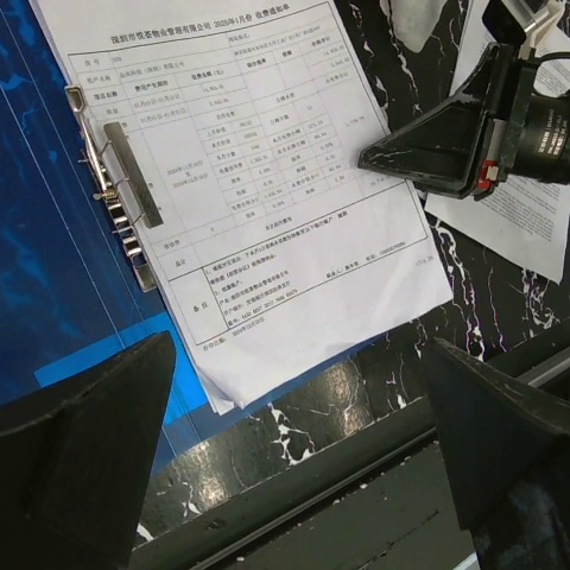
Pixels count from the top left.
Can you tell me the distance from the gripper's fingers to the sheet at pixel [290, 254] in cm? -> 21.2
